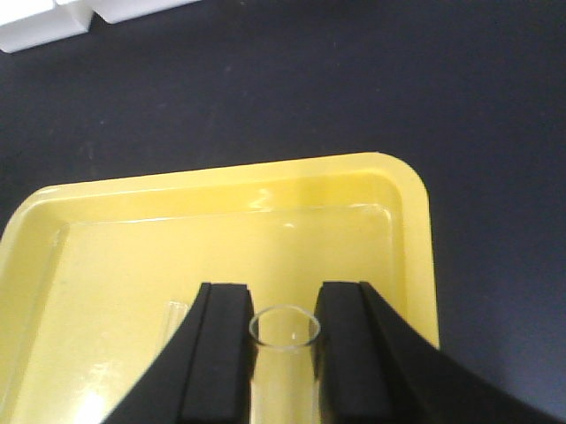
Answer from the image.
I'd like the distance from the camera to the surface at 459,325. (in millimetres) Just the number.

240

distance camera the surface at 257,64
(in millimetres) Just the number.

386

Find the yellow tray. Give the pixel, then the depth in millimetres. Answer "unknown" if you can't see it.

402,256, 241 millimetres

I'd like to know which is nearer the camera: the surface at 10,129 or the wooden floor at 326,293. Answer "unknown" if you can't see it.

unknown

